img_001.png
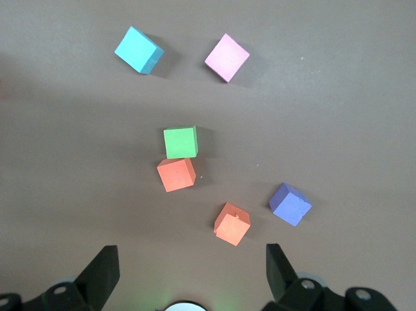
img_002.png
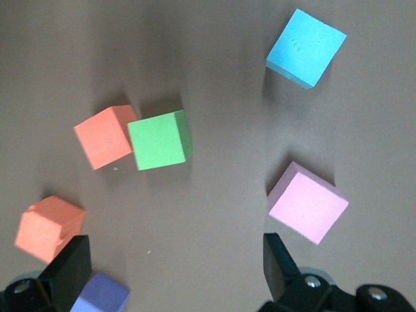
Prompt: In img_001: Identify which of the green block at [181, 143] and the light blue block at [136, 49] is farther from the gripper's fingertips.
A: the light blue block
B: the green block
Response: A

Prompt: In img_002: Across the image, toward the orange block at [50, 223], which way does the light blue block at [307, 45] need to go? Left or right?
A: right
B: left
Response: B

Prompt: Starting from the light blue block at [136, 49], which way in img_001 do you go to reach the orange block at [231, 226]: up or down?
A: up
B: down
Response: B

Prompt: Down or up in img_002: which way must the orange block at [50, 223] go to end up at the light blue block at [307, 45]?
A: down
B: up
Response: B

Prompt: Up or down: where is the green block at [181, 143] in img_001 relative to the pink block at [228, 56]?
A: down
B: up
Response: A

